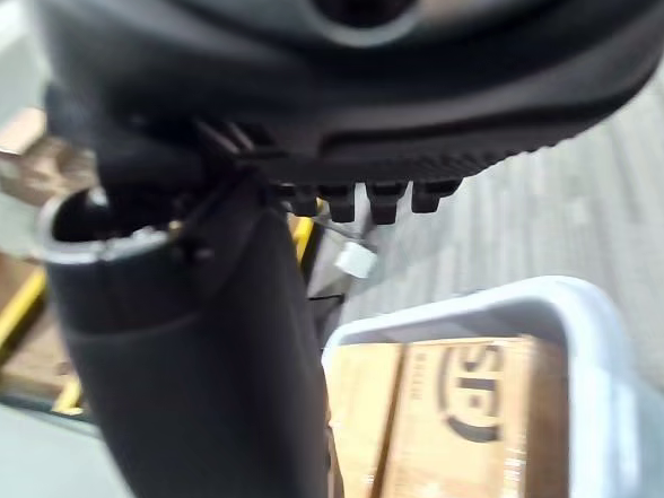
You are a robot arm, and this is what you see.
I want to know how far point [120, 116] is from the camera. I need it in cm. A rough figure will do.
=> 5 cm.
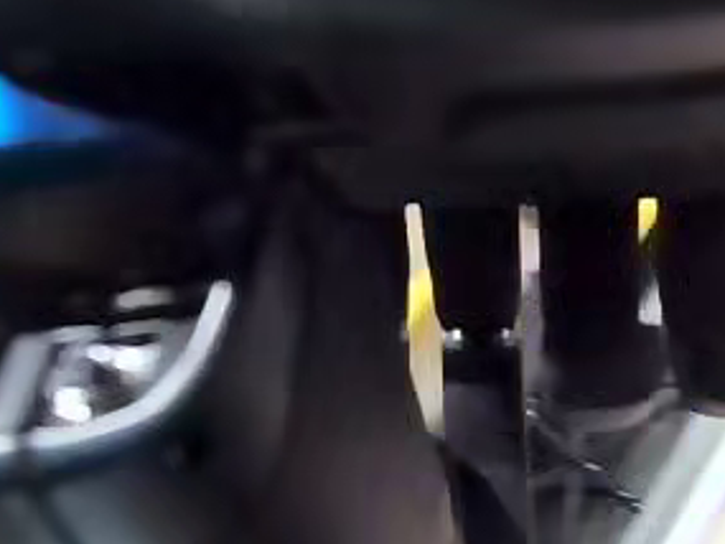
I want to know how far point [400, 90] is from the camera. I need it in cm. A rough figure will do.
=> 6 cm.
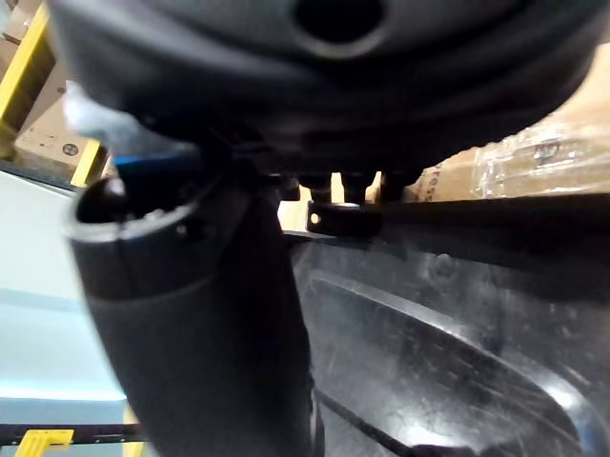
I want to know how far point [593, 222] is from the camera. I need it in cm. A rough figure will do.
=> 10 cm.
